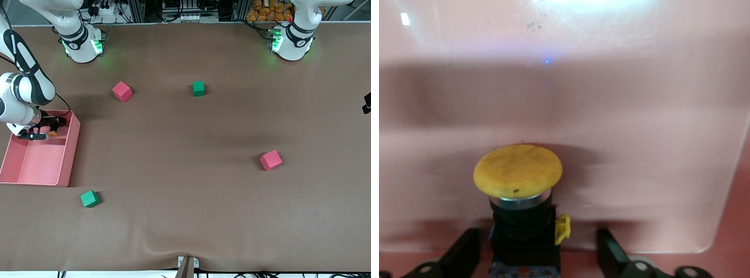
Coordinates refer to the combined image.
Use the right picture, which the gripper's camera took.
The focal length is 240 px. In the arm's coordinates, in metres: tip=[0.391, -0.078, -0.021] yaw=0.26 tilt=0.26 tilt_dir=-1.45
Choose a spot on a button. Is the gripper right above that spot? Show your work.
Button: at (519, 203)
Where the gripper would land: (539, 234)
Gap right in the image ≈ -0.003 m
Gap up in the image ≈ 0.055 m
Image right, in the arm's axes = (cos(yaw), sin(yaw)) = (cos(0.26), sin(0.26)) = (0.966, 0.257)
Image up, in the arm's axes = (-sin(yaw), cos(yaw)) = (-0.257, 0.966)
Move = gap right × image right + gap up × image up = -0.003 × (0.966, 0.257) + 0.055 × (-0.257, 0.966) = (-0.017, 0.052) m
Goal = tip + move = (0.391, -0.078) + (-0.017, 0.052) = (0.374, -0.026) m
Length of the move = √((-0.017)² + 0.052²) = 0.055 m
Lined up (within 0.02 m)? 0.055 ≥ 0.02, so no
